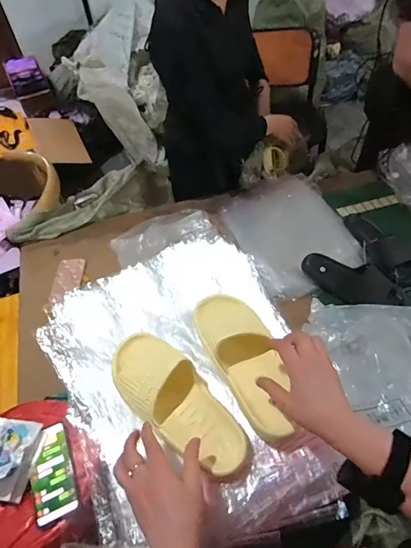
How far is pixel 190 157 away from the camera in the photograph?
4.256ft

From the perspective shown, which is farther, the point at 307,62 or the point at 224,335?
the point at 307,62

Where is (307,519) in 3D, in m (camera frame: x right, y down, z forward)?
(0.145, 0.351, 0.538)

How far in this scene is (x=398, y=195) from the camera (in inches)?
53.71

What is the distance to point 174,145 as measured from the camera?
130.1 cm

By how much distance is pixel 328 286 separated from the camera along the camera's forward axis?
1.069 metres

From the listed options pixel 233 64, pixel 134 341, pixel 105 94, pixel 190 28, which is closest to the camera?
pixel 134 341

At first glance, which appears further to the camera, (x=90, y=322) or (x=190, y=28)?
(x=190, y=28)

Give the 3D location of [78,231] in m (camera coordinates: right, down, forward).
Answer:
(-0.420, -0.142, 1.245)

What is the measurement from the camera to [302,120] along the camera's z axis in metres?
2.584

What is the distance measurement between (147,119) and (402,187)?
1.580 meters

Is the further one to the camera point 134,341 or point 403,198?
point 403,198

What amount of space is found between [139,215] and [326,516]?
1.049 metres

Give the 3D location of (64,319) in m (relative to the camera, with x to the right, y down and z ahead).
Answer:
(-0.252, 0.081, 0.673)

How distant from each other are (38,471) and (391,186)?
1391 mm

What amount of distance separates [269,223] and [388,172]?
533mm

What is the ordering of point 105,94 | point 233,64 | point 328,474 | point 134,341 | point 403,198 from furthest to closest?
point 105,94, point 403,198, point 233,64, point 134,341, point 328,474

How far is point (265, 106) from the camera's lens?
1.370 m

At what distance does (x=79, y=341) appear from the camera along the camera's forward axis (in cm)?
64.9

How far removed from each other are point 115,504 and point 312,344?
1.140 feet

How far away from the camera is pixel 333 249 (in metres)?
1.132

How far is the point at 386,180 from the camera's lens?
139.6 cm

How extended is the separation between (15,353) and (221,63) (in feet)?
3.306
